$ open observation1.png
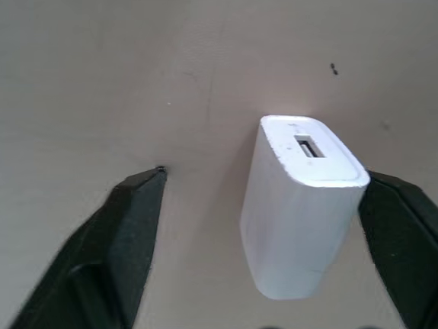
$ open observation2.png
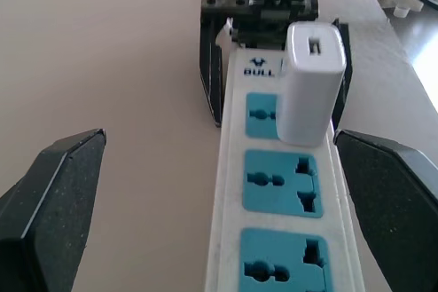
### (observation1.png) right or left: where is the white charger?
Right

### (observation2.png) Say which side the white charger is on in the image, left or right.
Right

